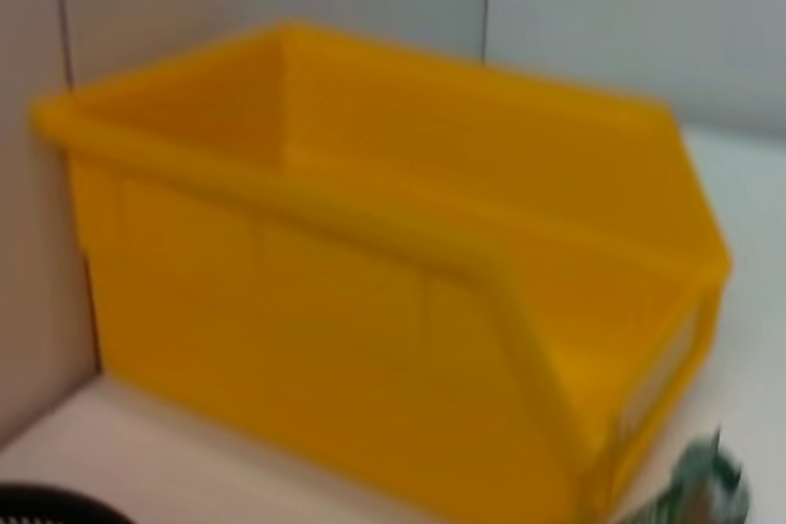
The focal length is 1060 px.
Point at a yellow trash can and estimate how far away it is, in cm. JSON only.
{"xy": [434, 273], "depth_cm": 30.9}
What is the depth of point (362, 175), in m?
0.469
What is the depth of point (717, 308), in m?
0.404
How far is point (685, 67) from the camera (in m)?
0.719
